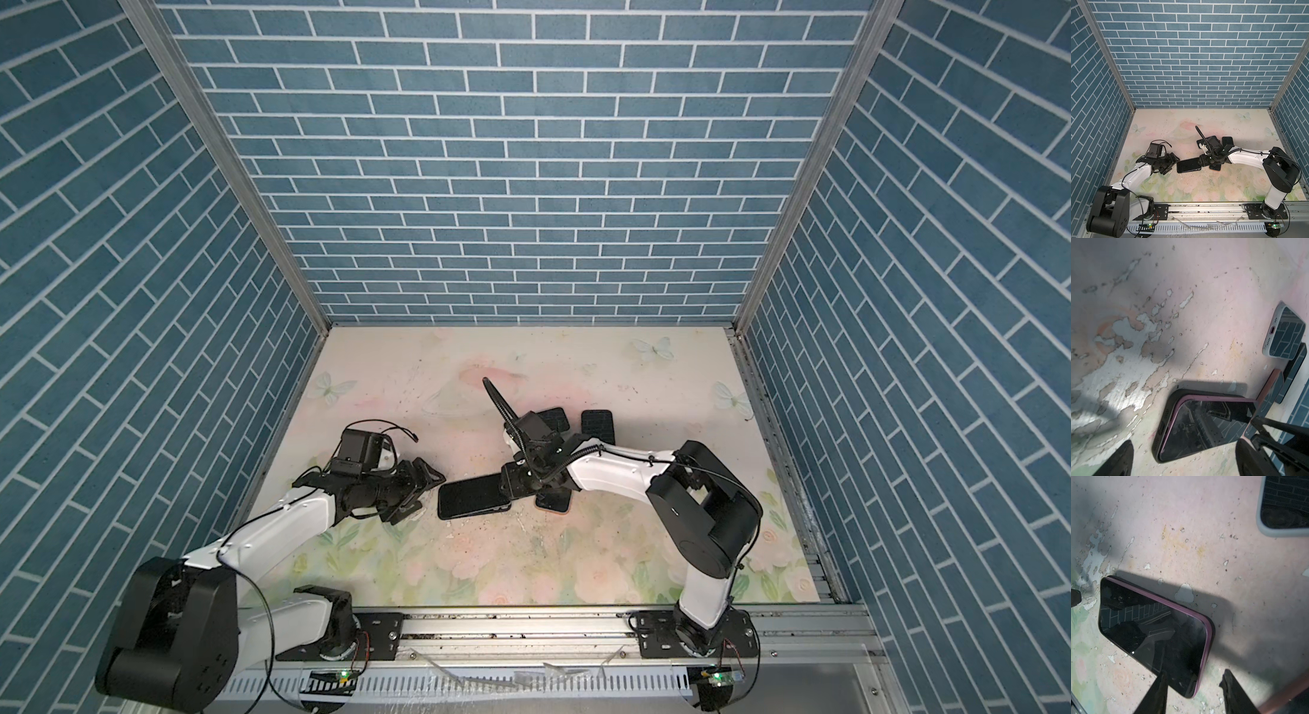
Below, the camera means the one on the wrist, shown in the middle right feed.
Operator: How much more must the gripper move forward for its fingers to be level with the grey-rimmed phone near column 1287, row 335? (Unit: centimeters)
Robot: About 16.6 cm.
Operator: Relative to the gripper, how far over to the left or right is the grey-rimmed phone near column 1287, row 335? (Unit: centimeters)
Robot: Right by 18.1 cm.
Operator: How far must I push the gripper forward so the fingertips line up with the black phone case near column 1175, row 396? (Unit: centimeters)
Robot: About 3.8 cm.
